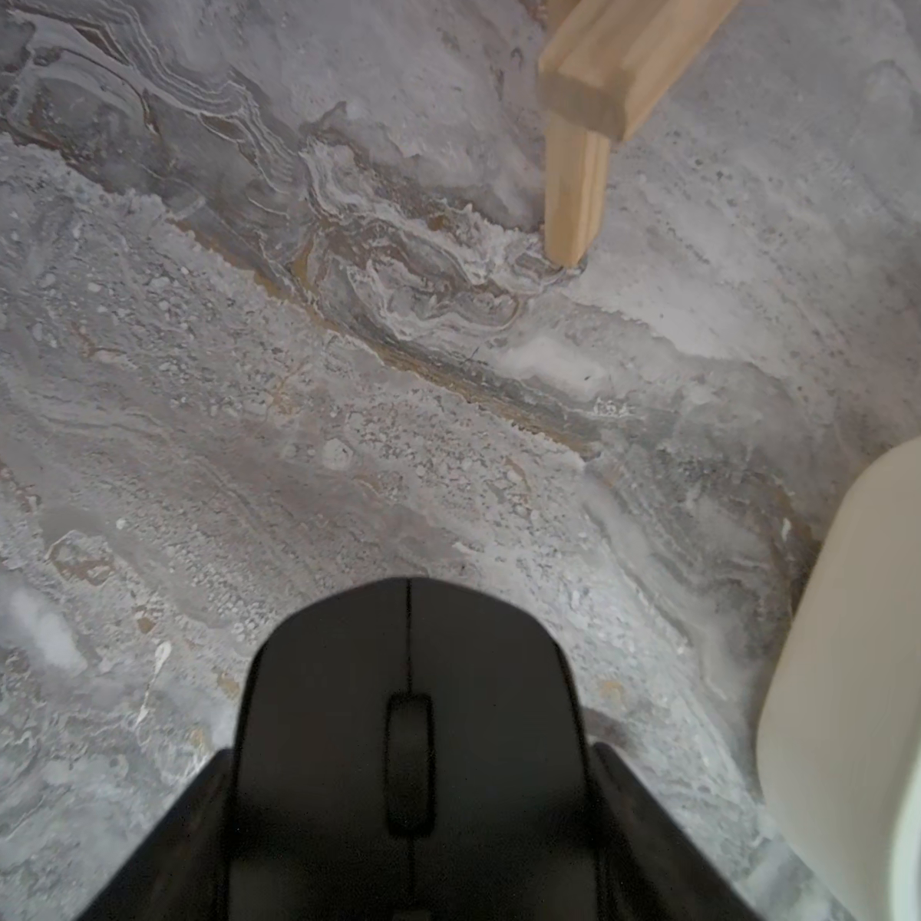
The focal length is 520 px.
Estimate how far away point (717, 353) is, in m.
0.178
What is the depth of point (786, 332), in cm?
17.9
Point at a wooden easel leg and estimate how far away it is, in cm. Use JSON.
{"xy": [572, 192], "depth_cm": 15.0}
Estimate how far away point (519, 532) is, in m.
0.176
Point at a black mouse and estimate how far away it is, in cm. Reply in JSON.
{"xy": [404, 655], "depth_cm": 7.9}
